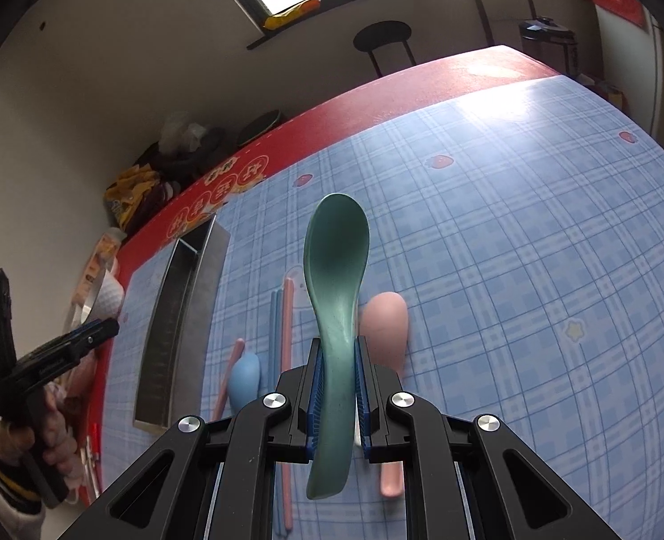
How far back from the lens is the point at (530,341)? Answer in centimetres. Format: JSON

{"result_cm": 14.2}

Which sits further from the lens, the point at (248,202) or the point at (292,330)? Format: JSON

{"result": "point at (248,202)"}

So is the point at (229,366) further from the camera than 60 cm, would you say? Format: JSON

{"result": false}

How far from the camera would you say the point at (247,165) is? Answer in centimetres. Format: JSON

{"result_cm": 49.4}

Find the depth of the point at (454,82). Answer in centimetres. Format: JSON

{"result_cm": 34.2}

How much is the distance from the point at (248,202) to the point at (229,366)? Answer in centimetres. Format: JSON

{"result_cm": 25.2}

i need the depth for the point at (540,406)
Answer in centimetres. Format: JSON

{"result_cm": 11.8}

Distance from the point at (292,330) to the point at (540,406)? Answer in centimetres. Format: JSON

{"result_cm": 20.5}

